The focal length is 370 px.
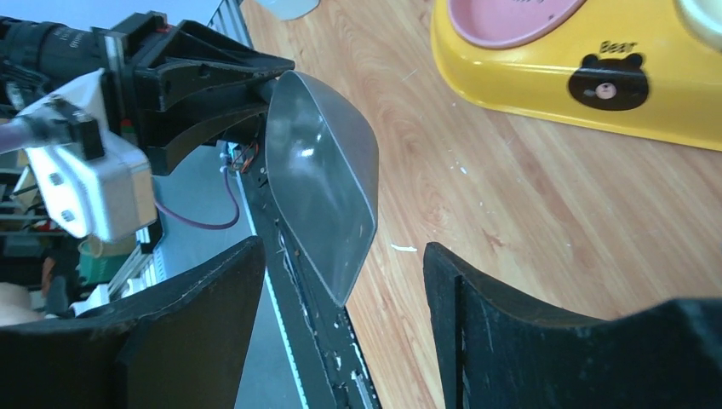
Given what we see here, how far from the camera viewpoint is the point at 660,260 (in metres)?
0.261

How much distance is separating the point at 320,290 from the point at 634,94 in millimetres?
389

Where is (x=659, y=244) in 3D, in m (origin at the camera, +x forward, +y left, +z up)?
(0.262, -0.219, -0.031)

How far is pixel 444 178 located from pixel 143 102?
278 millimetres

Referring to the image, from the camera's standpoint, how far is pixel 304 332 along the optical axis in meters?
0.496

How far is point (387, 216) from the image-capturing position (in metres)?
0.422

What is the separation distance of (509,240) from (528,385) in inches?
11.51

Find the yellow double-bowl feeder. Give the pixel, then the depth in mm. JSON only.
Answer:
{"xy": [544, 93], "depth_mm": 297}

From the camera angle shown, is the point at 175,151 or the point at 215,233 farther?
the point at 215,233

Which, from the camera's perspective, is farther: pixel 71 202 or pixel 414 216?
pixel 414 216

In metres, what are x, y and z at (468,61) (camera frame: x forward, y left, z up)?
(0.327, -0.100, 0.126)

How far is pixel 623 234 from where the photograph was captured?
276mm

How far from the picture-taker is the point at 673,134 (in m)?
0.255

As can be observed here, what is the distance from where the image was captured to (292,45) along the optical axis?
0.562 meters

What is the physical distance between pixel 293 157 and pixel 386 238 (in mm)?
207

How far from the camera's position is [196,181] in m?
0.731

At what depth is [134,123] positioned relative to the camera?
0.649ft

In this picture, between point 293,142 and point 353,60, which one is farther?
point 353,60
